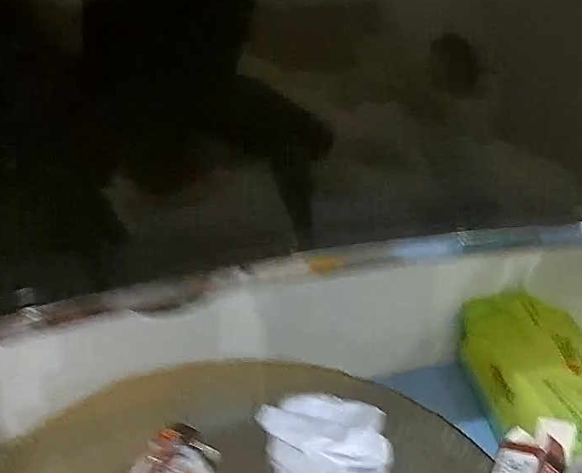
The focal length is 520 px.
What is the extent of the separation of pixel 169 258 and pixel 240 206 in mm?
26

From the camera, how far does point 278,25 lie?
133mm

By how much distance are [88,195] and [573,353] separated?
0.26 meters

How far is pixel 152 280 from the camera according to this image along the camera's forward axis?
156mm

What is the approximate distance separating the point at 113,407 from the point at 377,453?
13.2 centimetres

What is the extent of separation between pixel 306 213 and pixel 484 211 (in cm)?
6.3

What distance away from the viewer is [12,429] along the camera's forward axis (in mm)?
285

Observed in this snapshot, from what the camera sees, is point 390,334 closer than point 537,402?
No

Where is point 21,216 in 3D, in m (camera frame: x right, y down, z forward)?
(-0.077, -0.010, 0.137)

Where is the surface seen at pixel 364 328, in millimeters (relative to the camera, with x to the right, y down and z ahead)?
(46, 57, 319)

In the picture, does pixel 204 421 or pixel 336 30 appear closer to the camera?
pixel 336 30

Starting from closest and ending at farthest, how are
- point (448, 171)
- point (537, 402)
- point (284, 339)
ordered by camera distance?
point (448, 171) < point (537, 402) < point (284, 339)

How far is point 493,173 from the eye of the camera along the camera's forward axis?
16.7cm

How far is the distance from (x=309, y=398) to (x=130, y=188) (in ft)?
0.37

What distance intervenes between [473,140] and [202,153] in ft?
0.28

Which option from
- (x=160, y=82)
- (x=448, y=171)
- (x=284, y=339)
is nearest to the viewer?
(x=160, y=82)

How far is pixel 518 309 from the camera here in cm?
29.9

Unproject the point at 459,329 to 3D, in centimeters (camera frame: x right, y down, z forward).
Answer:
(11.4, 5.8, 33.3)

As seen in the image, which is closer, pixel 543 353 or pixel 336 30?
pixel 336 30

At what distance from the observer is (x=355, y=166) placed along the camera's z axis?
15.6 cm

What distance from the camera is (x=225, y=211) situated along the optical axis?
6.02 inches

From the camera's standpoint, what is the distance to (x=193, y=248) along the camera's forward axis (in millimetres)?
155

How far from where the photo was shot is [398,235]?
169 mm
